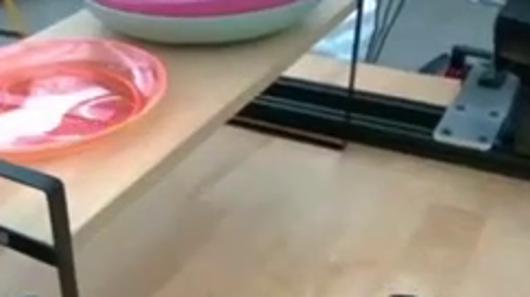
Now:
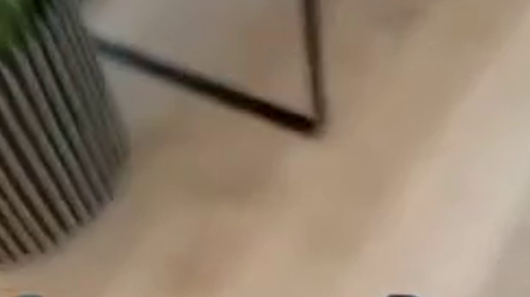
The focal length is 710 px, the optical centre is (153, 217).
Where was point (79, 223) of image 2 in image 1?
out of view
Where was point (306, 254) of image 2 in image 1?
out of view
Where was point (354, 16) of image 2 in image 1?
out of view
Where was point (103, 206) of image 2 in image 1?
out of view
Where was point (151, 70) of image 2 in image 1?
out of view
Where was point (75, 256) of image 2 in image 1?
out of view
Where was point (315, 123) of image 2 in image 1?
out of view
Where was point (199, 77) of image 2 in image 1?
out of view
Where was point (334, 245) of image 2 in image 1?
out of view
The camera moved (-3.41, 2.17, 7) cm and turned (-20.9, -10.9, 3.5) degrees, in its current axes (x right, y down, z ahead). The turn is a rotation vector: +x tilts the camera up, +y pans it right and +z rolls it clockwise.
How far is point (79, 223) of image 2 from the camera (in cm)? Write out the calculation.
Match in image 1: out of view, so can't triangulate
Depth by eye ≈ 35.4 cm
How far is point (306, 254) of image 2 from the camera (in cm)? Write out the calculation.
Match in image 1: out of view, so can't triangulate
Depth by eye ≈ 31.8 cm
